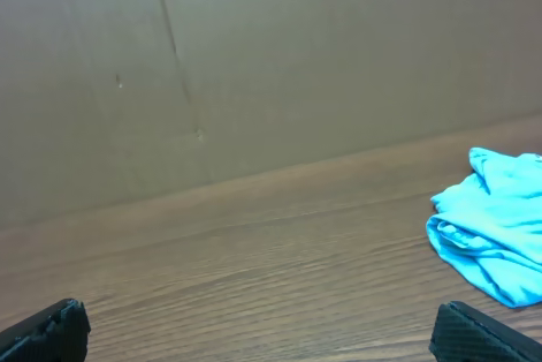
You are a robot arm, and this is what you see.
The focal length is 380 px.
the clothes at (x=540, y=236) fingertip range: 32.7 cm
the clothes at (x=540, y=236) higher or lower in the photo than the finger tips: higher
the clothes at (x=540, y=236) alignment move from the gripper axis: 23.9 cm to the right / 10.2 cm down
